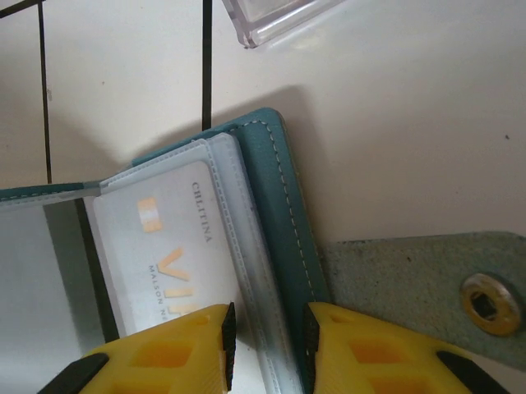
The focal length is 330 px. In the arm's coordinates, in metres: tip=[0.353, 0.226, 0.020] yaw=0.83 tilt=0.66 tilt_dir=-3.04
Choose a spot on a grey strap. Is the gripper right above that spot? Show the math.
Grey strap: pixel (394, 279)
Going straight down, the gripper lands at: (269, 320)
Gap right in the image ≈ 0.032 m
Gap up in the image ≈ 0.013 m
Image right, in the arm's axes = (cos(yaw), sin(yaw)) = (cos(0.83), sin(0.83)) = (0.675, 0.738)
Image up, in the arm's axes = (-sin(yaw), cos(yaw)) = (-0.738, 0.675)
Move = gap right × image right + gap up × image up = 0.032 × (0.675, 0.738) + 0.013 × (-0.738, 0.675) = (0.012, 0.032) m
Target = tip + move = (0.353, 0.226) + (0.012, 0.032) = (0.365, 0.258) m
Distance to move = √(0.012² + 0.032²) = 0.034 m
Lined up (within 0.02 m)? 0.034 ≥ 0.02, so no
